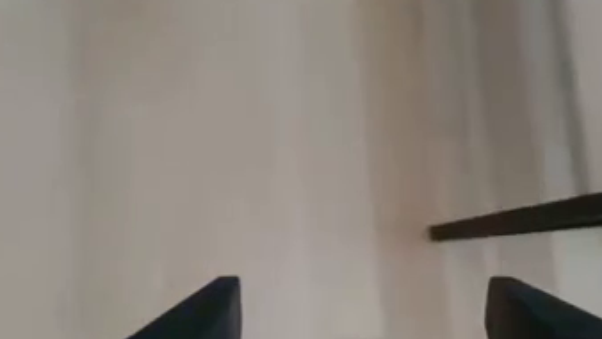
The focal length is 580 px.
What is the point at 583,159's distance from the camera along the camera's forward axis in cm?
26.7

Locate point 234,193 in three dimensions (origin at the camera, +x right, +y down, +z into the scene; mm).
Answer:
(-42, 16, 363)

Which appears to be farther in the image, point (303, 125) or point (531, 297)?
point (303, 125)

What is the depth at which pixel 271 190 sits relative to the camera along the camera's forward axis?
0.37 meters

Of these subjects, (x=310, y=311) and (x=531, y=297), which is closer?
(x=531, y=297)

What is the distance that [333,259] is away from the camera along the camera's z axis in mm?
374

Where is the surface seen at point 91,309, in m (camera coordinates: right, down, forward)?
(-0.120, 0.080, 0.324)

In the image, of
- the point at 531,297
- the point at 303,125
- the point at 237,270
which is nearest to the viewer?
the point at 531,297

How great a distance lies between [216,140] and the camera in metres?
0.37

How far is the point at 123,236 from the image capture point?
33.8cm

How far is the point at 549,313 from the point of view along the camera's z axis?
8.3cm

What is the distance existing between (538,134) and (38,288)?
36.5 cm

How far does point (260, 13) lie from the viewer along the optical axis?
392mm

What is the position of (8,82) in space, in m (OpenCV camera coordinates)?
(-0.170, -0.050, 0.335)

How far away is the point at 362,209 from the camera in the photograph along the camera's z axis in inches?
15.22

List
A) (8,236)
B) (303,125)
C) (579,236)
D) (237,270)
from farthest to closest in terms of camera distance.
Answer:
1. (579,236)
2. (303,125)
3. (237,270)
4. (8,236)

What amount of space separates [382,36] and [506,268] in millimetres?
189

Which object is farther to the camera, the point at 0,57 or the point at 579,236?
the point at 579,236

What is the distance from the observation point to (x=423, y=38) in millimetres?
427

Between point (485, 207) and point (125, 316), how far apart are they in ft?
0.85

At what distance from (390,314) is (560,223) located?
0.444 ft

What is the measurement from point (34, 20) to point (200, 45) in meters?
0.10

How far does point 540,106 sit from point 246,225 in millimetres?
251
